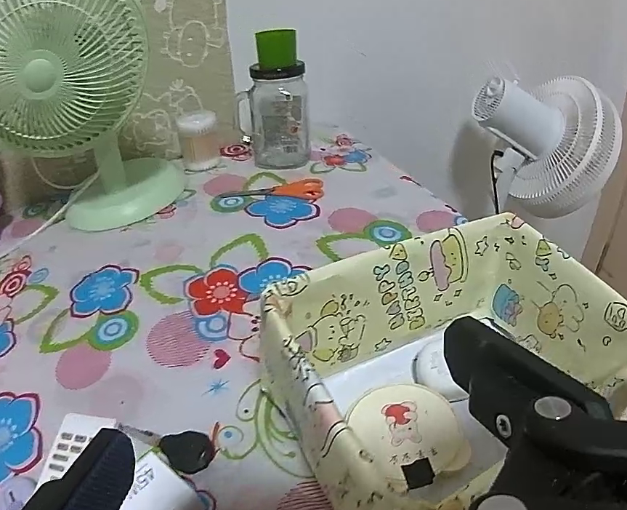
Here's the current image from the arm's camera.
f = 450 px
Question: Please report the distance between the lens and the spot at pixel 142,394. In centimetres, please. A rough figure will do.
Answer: 30 centimetres

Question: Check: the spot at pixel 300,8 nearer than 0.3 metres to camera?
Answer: no

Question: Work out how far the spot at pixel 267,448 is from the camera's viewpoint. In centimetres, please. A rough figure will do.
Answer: 27 centimetres

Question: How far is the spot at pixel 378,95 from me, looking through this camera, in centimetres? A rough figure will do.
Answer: 76 centimetres

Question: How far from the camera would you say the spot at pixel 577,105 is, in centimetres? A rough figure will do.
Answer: 67 centimetres

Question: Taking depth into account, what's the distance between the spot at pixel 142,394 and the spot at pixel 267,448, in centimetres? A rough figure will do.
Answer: 11 centimetres

